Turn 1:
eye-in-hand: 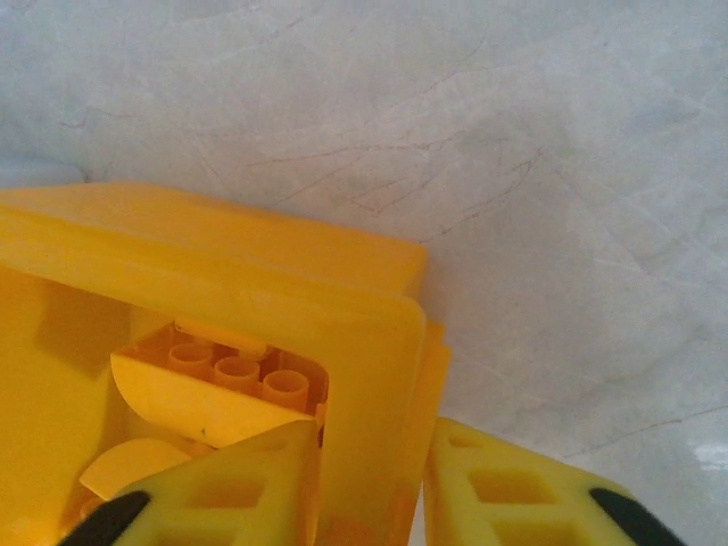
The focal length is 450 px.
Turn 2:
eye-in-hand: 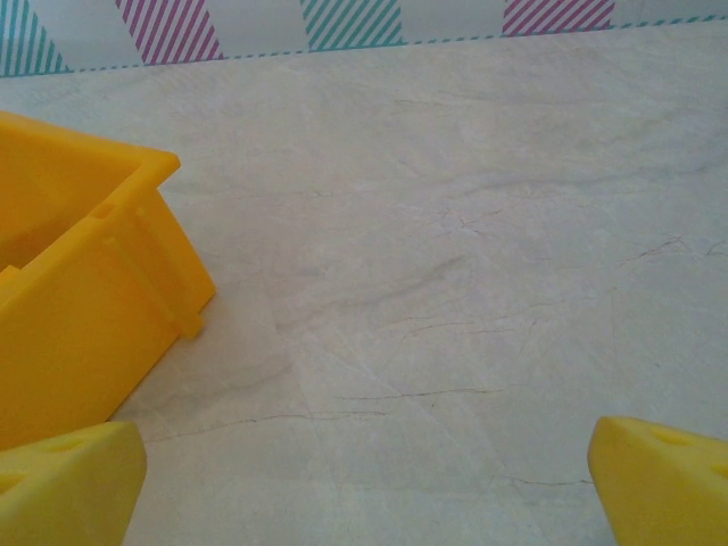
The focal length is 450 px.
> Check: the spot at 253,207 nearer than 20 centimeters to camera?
No
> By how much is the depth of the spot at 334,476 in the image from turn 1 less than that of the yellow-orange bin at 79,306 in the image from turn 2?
7.0 centimeters
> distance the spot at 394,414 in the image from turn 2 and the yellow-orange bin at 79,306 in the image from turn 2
Approximately 11.8 centimeters
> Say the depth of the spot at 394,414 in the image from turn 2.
Approximately 17.1 centimeters
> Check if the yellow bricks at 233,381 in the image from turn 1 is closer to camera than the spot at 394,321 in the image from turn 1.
No
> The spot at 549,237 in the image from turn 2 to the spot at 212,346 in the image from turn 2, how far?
Approximately 17.0 centimeters
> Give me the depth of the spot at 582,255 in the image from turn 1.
Approximately 11.5 centimeters
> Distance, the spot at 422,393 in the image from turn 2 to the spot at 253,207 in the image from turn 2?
Approximately 15.1 centimeters
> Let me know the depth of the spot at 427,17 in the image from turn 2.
Approximately 38.8 centimeters
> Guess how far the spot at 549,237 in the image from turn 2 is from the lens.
Approximately 22.0 centimeters
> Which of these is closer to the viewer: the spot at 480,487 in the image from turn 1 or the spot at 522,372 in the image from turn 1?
The spot at 480,487 in the image from turn 1
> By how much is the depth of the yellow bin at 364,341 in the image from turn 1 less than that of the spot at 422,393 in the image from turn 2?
10.7 centimeters
